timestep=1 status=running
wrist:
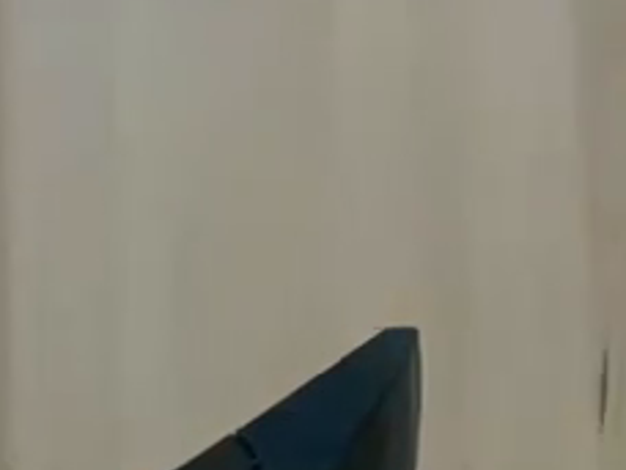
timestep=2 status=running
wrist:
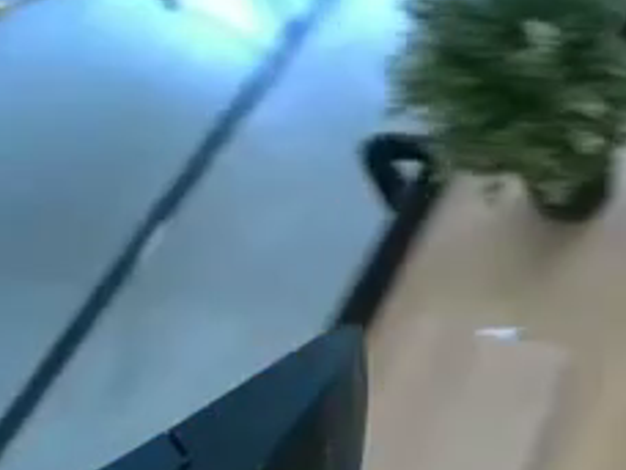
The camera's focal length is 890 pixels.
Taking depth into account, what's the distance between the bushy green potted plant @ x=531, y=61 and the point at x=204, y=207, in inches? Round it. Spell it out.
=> Sixty-seven inches
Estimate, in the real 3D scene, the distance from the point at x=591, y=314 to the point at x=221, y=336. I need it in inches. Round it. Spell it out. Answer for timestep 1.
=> Six inches
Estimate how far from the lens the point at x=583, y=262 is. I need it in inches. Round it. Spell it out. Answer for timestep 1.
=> Thirteen inches
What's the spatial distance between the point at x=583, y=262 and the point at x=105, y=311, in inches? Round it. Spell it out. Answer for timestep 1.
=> Seven inches
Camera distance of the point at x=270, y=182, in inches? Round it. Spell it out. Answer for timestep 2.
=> Eighty-three inches
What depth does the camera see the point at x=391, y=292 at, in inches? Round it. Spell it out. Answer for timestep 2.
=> Twenty-six inches
